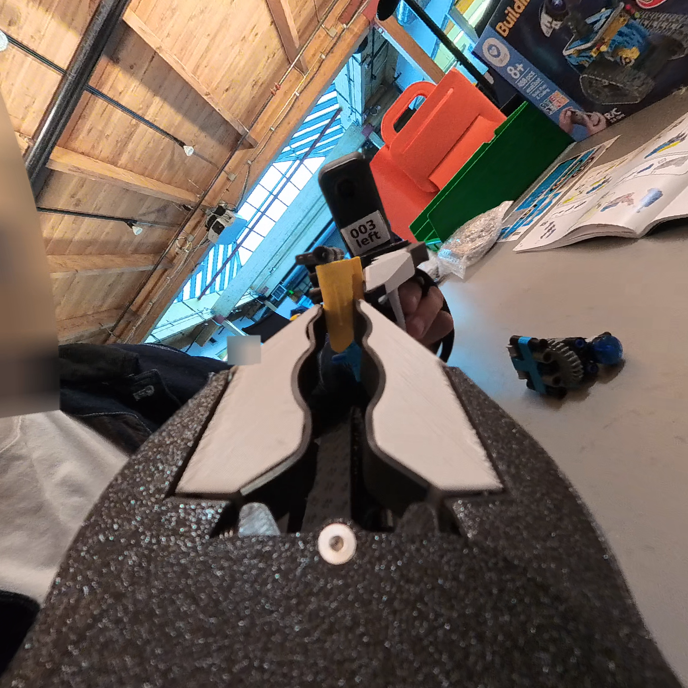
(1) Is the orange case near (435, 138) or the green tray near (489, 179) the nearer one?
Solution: Looks like the green tray.
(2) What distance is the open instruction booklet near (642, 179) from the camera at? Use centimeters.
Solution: The open instruction booklet near (642, 179) sits about 25.1 centimeters away.
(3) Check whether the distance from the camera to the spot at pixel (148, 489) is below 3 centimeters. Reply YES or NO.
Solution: NO
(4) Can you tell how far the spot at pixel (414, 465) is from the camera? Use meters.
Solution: 0.068 meters, roughly.
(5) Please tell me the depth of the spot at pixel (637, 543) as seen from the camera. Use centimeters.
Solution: It's roughly 12.1 centimeters from the lens.
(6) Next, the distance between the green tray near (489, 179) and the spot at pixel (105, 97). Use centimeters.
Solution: My estimate is 374.7 centimeters.
